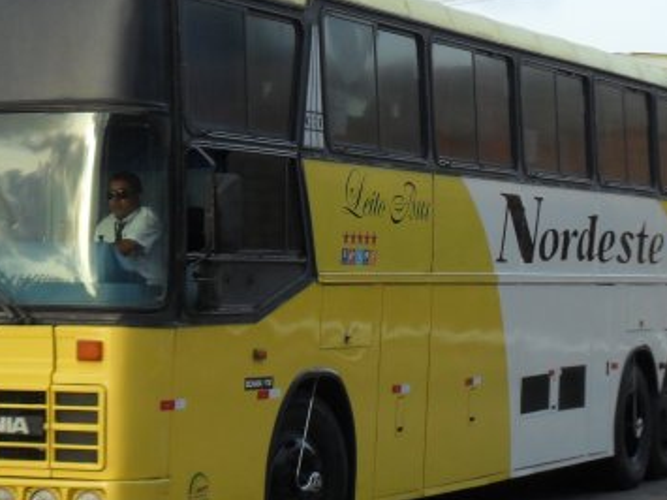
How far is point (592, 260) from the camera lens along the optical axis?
614 inches

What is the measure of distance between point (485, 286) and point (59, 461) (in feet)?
16.7

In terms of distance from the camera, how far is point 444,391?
42.6ft

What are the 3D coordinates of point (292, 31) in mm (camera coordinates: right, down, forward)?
(-247, -1312, 11192)

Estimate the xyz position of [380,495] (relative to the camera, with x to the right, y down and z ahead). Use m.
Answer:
(0.30, 1.58, 12.07)

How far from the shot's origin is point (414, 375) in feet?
41.2

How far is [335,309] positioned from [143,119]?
2.38 m

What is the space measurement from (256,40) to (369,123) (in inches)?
60.2

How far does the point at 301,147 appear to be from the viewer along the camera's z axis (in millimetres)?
11137

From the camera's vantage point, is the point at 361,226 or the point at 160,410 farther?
the point at 361,226

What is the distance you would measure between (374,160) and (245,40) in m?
1.72

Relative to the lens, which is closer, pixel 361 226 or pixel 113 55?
pixel 113 55

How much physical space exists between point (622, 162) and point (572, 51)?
1.29 meters

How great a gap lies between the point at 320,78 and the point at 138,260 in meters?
2.42

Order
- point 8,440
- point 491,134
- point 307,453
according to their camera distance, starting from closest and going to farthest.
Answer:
point 8,440 → point 307,453 → point 491,134

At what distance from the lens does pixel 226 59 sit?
10.4 meters

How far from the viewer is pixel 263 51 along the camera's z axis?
35.6 ft

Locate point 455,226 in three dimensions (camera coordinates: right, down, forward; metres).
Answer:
(0.86, -0.17, 13.21)

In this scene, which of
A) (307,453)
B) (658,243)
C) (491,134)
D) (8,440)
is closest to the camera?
(8,440)

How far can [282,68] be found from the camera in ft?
36.3

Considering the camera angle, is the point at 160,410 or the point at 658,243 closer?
the point at 160,410

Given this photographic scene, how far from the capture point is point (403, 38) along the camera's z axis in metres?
12.7

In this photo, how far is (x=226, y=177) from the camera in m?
9.88
